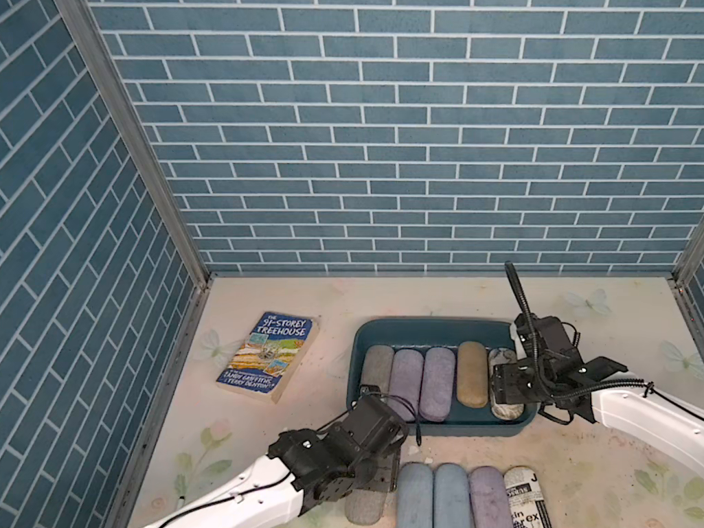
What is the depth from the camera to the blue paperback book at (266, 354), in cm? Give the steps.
True span: about 19.3 cm
Opposite edges: (247, 393), (286, 314)
Span in pixels = sqrt((286 - 247)^2 + (393 - 314)^2) = 88 px
Focal length: about 510 px
Depth = focal length * true span / span in pixels = 510 * 19.3 / 88 = 111.9 cm
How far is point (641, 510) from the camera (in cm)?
88.6
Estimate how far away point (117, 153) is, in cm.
94.3
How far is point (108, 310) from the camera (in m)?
0.909
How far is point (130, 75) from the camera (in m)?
0.890
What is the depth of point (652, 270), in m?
1.278
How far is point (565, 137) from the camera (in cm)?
99.5
